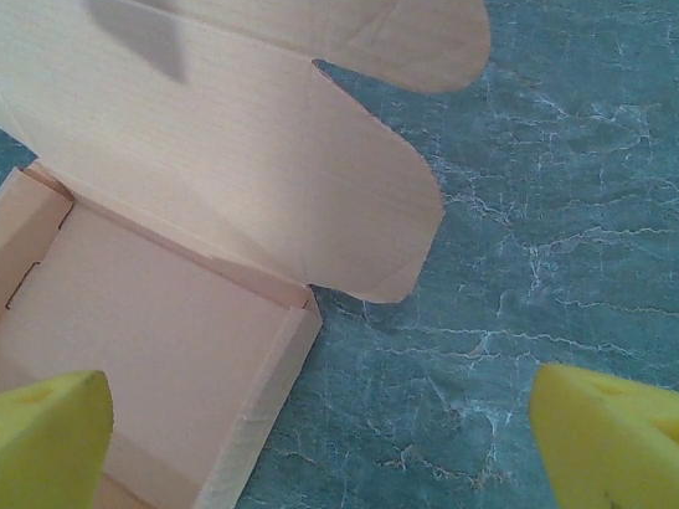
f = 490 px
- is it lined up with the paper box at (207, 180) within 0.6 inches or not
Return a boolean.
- False
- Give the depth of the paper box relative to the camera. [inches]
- 6.4 inches
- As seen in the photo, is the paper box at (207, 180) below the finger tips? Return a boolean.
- False
